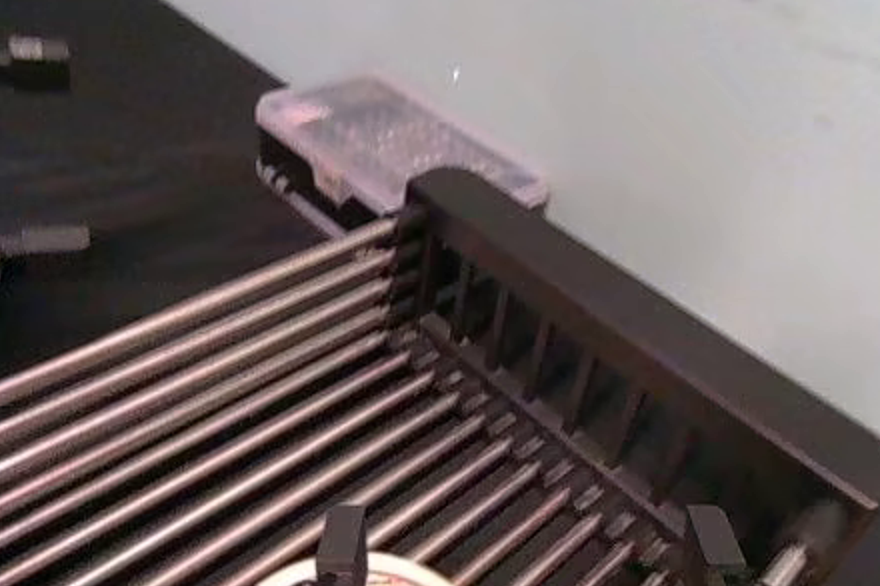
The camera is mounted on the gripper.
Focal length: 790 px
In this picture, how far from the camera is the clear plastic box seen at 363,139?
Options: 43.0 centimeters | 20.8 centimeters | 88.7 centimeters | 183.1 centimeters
43.0 centimeters
